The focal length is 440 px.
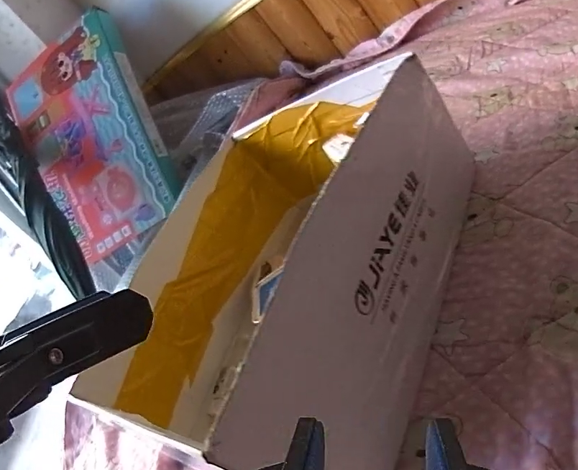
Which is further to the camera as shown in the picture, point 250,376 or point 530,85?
point 530,85

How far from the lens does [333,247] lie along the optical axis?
213 millimetres

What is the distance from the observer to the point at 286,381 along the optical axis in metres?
0.177

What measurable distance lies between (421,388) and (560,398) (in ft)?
0.286

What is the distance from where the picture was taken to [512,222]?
0.291 metres

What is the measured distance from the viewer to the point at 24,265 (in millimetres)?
4526

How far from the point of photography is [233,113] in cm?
78.7

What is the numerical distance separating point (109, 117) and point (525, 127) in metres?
0.741

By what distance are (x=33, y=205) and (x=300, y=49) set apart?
23.02 inches

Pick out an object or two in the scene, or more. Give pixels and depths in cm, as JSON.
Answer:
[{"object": "box", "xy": [375, 286], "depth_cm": 23.1}]

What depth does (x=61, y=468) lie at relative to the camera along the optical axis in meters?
0.504

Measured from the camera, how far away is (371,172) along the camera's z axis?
0.243m

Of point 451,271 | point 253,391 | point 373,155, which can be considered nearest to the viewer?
point 253,391

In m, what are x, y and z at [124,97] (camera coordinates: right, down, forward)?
(-0.326, -0.275, 0.800)

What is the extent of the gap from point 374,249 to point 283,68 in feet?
2.299

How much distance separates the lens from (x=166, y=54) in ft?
3.114

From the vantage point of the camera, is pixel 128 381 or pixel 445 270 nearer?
pixel 445 270

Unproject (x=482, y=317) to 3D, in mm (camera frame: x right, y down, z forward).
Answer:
(120, 49, 253)
